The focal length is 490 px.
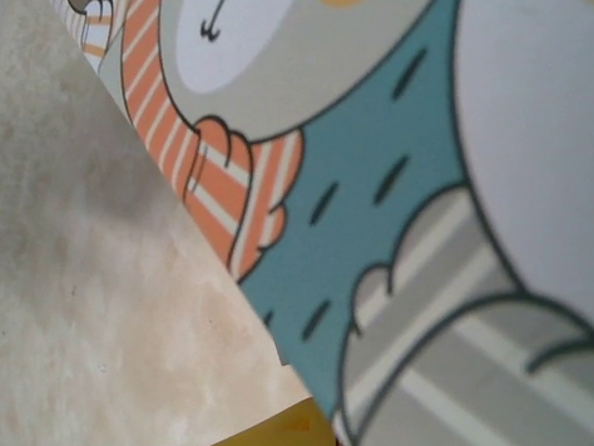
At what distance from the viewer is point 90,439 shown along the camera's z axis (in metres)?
0.225

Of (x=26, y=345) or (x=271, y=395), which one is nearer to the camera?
(x=271, y=395)

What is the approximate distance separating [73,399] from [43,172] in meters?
0.163

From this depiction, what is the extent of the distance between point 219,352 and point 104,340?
0.303 ft

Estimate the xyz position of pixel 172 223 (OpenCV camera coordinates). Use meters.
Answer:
(-0.049, 0.000, 0.201)

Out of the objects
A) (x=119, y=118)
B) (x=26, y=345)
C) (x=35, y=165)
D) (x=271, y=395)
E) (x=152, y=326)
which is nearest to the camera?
(x=271, y=395)

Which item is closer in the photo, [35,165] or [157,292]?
[157,292]

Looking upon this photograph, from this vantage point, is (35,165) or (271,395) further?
(35,165)

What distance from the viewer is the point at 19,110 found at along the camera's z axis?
1.352 ft

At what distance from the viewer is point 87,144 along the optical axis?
0.286 meters

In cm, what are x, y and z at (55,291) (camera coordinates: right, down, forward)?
(-13.6, 3.9, 28.7)

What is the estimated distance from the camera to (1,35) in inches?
19.91

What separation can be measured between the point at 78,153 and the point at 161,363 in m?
0.158

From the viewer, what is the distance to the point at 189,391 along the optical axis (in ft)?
0.568

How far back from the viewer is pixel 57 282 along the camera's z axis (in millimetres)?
288

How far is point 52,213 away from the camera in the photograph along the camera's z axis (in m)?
0.313

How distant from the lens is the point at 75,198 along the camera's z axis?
28.6 cm

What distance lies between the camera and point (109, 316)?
0.755 feet

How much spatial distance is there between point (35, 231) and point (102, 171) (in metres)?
0.102

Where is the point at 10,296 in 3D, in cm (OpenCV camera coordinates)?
(-19.7, 5.1, 35.1)

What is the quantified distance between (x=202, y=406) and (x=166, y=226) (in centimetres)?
7.4

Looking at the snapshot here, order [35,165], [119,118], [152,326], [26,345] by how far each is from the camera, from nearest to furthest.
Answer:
[152,326], [119,118], [26,345], [35,165]

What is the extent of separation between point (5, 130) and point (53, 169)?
0.501 feet
